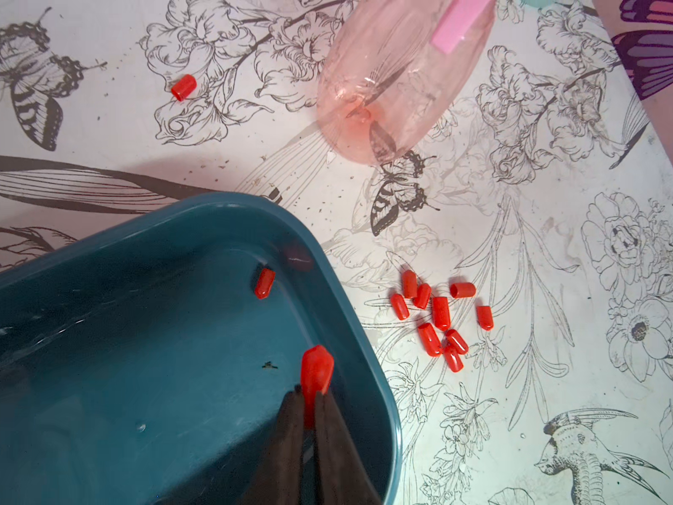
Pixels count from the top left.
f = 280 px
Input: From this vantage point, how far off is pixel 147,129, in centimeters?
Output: Around 18 cm.
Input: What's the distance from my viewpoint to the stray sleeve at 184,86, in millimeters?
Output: Around 181 mm.
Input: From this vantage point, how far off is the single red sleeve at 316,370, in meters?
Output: Around 0.09 m.
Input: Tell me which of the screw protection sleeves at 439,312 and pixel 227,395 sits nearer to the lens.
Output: Pixel 227,395.
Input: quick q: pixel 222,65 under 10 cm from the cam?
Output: No.
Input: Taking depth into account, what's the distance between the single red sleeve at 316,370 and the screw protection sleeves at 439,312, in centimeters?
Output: Around 16 cm.
